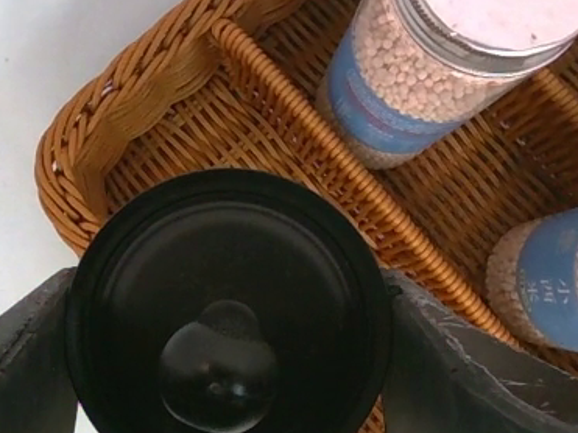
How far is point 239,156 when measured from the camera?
0.321m

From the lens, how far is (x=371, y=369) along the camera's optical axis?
12.7 centimetres

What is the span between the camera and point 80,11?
33.6cm

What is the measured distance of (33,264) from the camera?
1.042 feet

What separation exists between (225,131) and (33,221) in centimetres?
10.4

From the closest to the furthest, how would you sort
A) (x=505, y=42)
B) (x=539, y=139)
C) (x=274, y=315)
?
(x=274, y=315) → (x=505, y=42) → (x=539, y=139)

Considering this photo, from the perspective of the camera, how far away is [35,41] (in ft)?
1.089

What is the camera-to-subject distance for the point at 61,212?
0.259m

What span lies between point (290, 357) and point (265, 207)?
1.12 inches

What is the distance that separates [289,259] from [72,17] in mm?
261

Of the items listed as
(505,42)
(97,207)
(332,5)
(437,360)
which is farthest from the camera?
(332,5)

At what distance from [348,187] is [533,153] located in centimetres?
10.0

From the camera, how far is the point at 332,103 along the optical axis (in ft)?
0.925

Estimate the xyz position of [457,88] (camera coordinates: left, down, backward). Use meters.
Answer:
(-0.050, -0.039, -0.207)

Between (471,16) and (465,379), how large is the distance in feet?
0.395

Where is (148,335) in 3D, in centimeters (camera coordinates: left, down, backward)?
(2.7, 2.2, -12.4)

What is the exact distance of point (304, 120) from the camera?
0.271 meters

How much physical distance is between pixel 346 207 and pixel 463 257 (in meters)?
0.065

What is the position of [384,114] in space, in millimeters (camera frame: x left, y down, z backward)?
(-34, -37, -247)

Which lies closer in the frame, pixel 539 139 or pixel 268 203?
pixel 268 203

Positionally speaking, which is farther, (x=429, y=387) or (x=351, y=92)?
(x=351, y=92)

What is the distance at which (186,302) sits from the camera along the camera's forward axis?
125 millimetres

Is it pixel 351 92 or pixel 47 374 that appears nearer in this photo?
pixel 47 374
